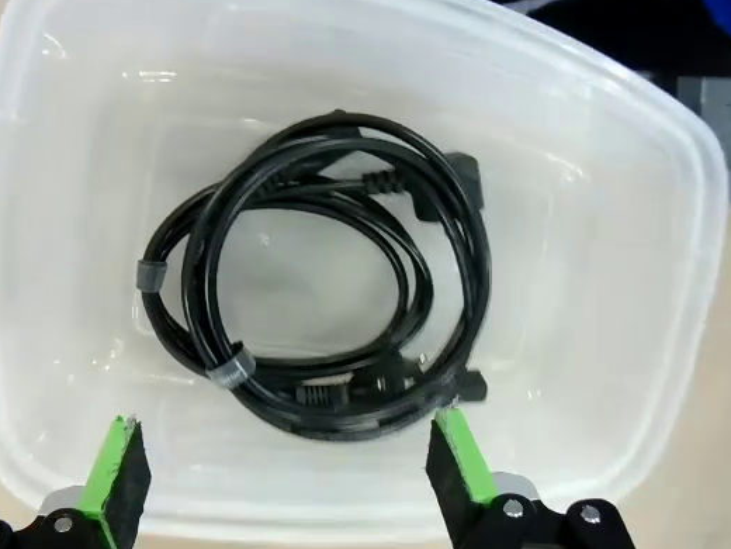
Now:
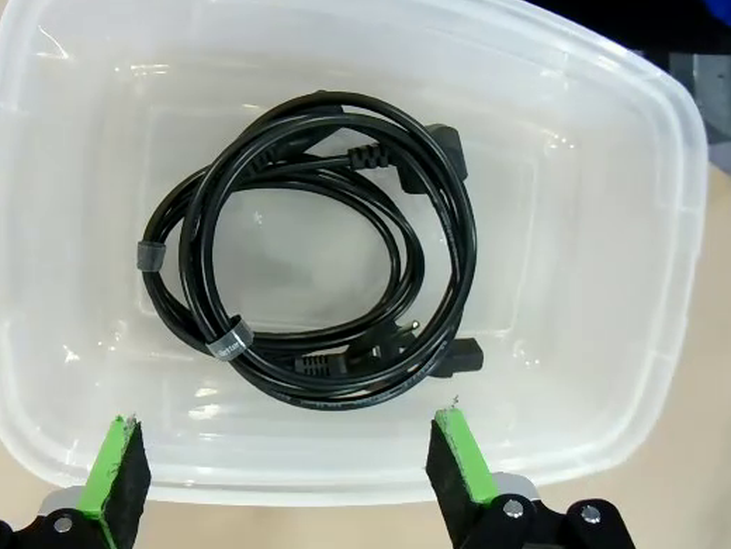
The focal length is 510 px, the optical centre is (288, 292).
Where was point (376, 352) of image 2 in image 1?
[380, 384]
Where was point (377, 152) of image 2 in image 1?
[393, 178]
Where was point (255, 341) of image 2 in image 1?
[256, 369]
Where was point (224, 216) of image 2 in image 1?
[230, 237]
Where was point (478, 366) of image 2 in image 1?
[481, 398]
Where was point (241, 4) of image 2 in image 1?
[261, 15]
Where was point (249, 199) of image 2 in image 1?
[257, 219]
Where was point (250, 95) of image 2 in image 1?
[264, 110]
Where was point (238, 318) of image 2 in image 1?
[240, 345]
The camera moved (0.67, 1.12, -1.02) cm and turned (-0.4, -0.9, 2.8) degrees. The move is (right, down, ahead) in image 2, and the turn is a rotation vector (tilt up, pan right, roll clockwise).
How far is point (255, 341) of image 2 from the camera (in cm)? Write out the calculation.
Match in image 1: (256, 369)
Lens distortion: small
Corrected for the turn = (256, 369) rotated by (0.4, 0.9, -2.8) degrees = (268, 367)
Parallax in y = 367 - 341 = 26 px
Pixels from centre = 367 - 292 = 75 px
Depth = (focal length × move down - pixels from centre × move ahead) / parallax = (510 × 1.12 - 75 × (-1.02)) / 26 = (571.2 - (-76.5)) / 26 = 647.7 / 26 = 24.9 cm
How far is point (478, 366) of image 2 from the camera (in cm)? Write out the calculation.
Match in image 1: (481, 398)
Lens distortion: too large to triangulate
Depth by eye ≈ 28.1 cm
